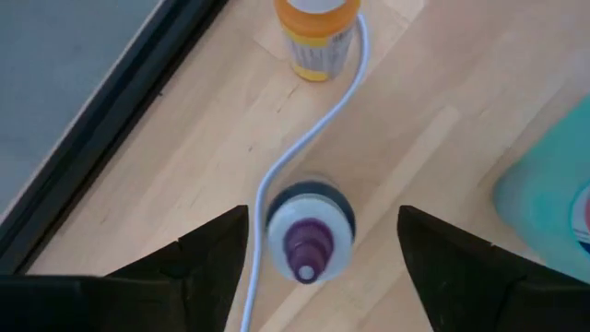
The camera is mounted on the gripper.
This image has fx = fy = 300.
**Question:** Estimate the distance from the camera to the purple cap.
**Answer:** Approximately 8.3 centimetres.

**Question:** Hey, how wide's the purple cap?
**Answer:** 1.4 centimetres, roughly.

